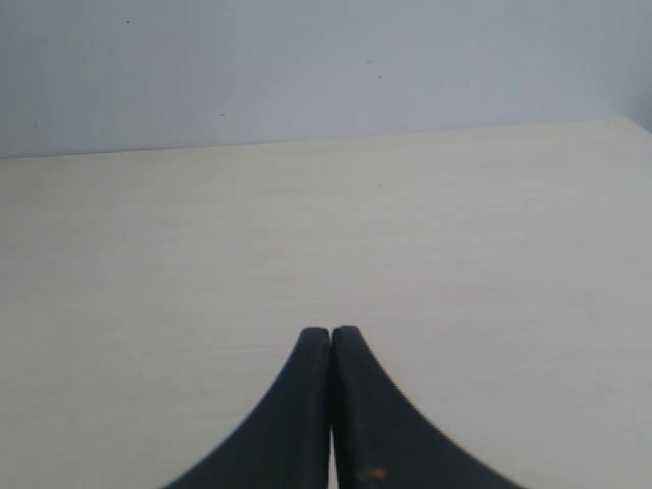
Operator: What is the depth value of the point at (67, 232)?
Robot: approx. 20.3 inches
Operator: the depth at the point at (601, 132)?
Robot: approx. 25.9 inches
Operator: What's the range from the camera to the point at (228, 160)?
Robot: approx. 25.4 inches
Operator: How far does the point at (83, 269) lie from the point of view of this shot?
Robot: approx. 18.1 inches
